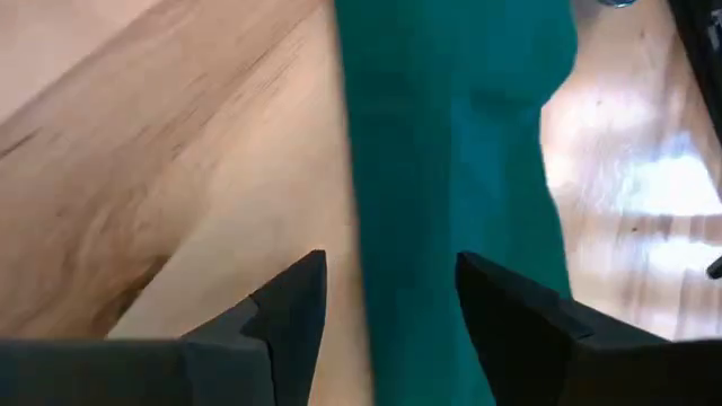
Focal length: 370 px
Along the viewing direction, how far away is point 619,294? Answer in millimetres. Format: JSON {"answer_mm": 264}
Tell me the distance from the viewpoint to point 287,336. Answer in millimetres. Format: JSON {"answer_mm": 65}
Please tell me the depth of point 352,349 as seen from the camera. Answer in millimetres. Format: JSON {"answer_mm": 131}
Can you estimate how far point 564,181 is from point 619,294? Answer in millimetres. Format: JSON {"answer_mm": 106}
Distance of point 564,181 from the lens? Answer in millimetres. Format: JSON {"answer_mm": 229}
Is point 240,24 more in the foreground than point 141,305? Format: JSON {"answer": false}
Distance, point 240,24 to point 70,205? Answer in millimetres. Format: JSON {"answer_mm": 73}
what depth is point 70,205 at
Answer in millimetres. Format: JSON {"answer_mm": 89}
